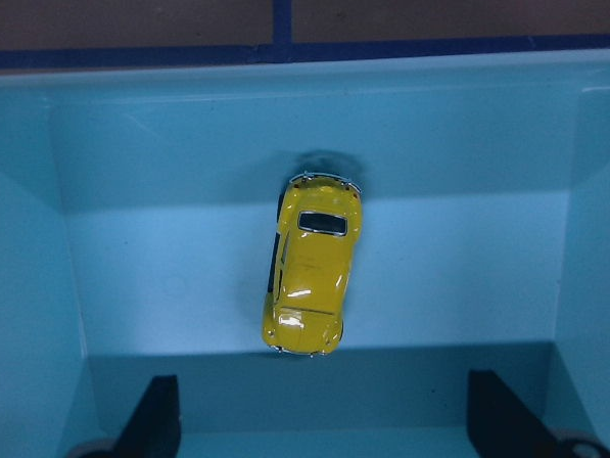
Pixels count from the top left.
From the end effector's own viewpoint, up or down to point at the car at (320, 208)?

up

What depth would a depth sensor at the camera report for the car? (in inches) Roughly is fine. Number only.

10

